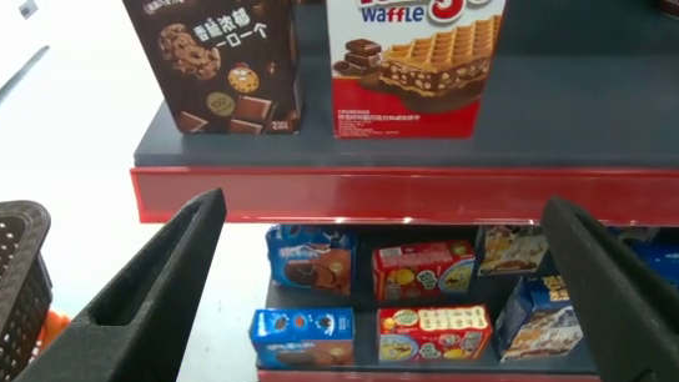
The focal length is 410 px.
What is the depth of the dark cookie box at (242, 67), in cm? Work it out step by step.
Physical size ≈ 8.8 cm
Opposite edges: (152, 67), (297, 67)
Apparent size = 297 - 152 = 145 px
Depth = focal length · physical size / apparent size = 410 · 8.8 / 145 = 24.9 cm
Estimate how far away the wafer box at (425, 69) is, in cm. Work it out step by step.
Physical size ≈ 9.1 cm
Opposite edges: (332, 69), (491, 69)
Apparent size = 491 - 332 = 159 px
Depth = focal length · physical size / apparent size = 410 · 9.1 / 159 = 23.5 cm
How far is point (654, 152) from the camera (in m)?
0.281
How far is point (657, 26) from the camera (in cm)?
39.6
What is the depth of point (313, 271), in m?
0.602
